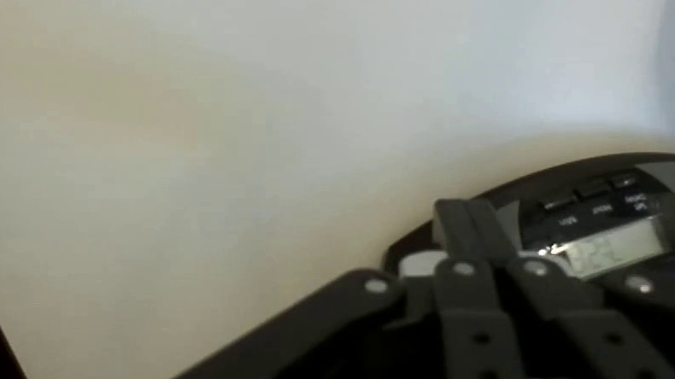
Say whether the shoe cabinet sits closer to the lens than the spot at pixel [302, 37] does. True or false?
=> I don't see any shoe cabinet in this image.
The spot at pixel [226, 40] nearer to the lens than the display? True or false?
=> True
